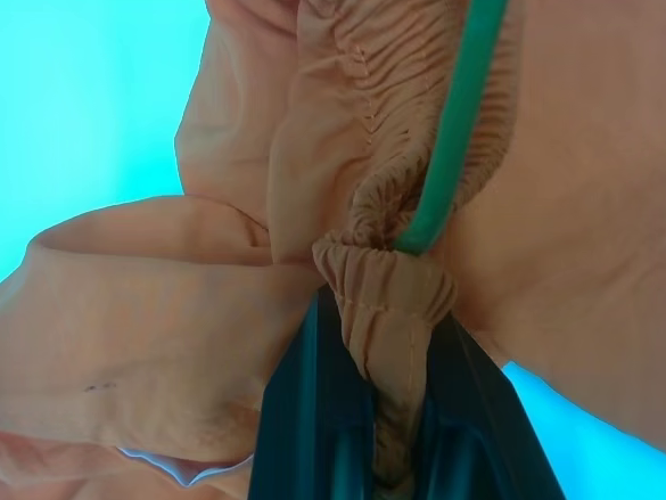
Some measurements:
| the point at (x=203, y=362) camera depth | 0.090 m |
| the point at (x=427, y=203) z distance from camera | 0.074 m |
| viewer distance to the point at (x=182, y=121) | 0.111 m |
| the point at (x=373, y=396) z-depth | 0.064 m |
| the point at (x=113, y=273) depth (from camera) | 0.100 m |
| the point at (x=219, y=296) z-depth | 0.094 m |
